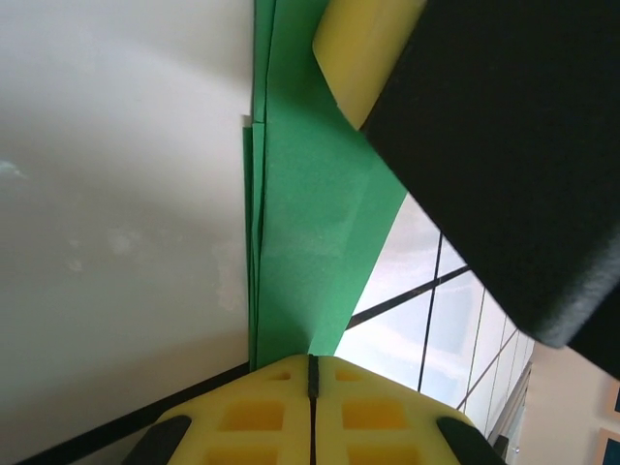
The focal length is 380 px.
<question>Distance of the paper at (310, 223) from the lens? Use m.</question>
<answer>0.089 meters.</answer>
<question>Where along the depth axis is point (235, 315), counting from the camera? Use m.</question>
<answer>0.079 meters.</answer>
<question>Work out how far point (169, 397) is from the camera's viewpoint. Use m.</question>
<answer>0.070 meters.</answer>
